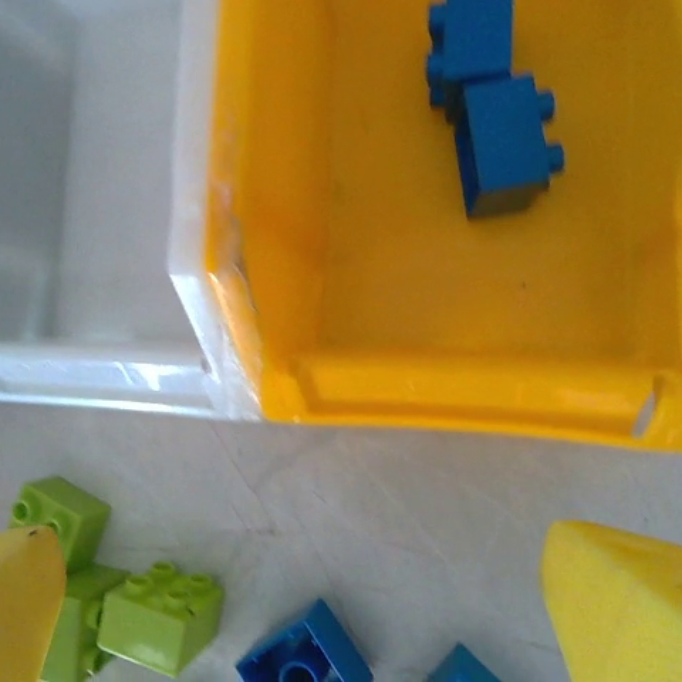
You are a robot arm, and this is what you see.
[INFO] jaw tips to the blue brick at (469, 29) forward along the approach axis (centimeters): 12.0
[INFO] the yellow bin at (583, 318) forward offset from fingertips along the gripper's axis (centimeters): 9.5
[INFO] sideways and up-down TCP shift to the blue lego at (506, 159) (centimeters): right 5.9, then up 4.9
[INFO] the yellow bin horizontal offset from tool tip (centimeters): right 9.1
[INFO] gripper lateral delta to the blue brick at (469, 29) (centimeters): right 5.1
